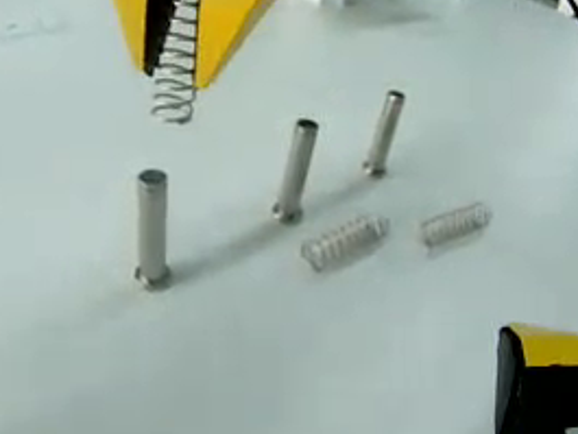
Query: which one is more distant the spring at (x=177, y=51) or the surface at (x=336, y=406)
Result: The surface at (x=336, y=406).
Query: Say whether the surface at (x=206, y=210) sits closer to the lens than the surface at (x=118, y=280) does. (Y/N)
Result: N.
Query: how far away is the surface at (x=166, y=29) from the camera in this shot
Result: About 143 mm.
Query: Who's farther from the camera here, the surface at (x=297, y=328) or the surface at (x=147, y=382)?
Result: The surface at (x=297, y=328).
Query: For this image, determine the depth of the surface at (x=164, y=341).
Result: About 179 mm.
Query: The spring at (x=177, y=51) is how far from the surface at (x=164, y=341)?
Result: About 113 mm.
